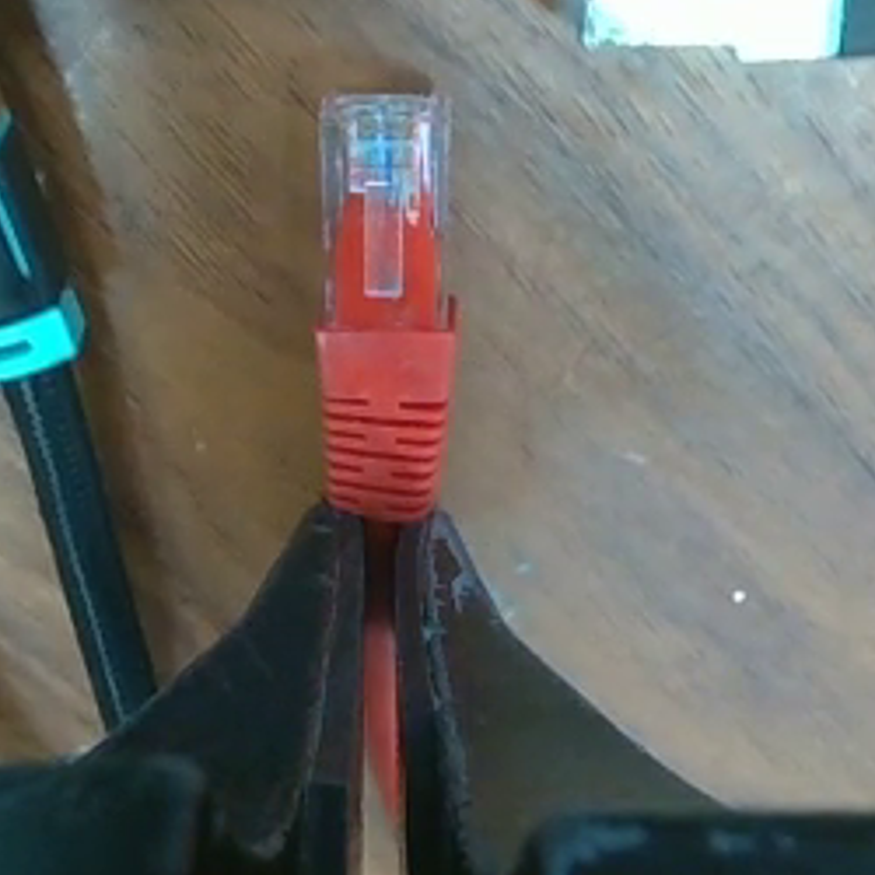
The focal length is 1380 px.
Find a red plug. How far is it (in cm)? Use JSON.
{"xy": [390, 323], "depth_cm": 12.5}
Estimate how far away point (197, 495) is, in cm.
14.8
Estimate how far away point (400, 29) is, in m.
0.127
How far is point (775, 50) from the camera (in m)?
0.125
